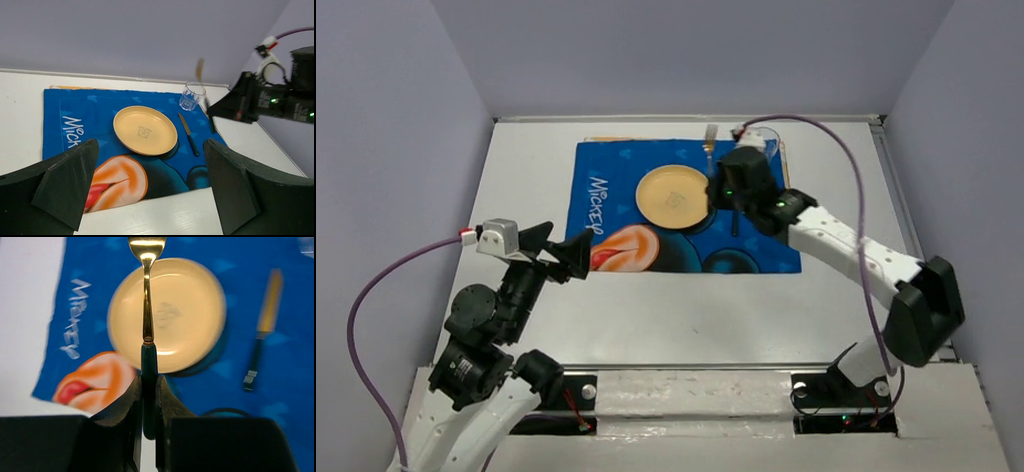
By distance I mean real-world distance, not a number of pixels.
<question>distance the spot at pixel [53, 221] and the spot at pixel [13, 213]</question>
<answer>0.027 metres.</answer>
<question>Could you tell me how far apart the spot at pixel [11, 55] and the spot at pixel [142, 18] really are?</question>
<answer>0.435 metres.</answer>
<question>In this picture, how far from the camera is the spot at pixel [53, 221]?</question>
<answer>0.087 metres.</answer>
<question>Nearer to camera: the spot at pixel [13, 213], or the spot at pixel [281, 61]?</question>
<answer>The spot at pixel [13, 213].</answer>
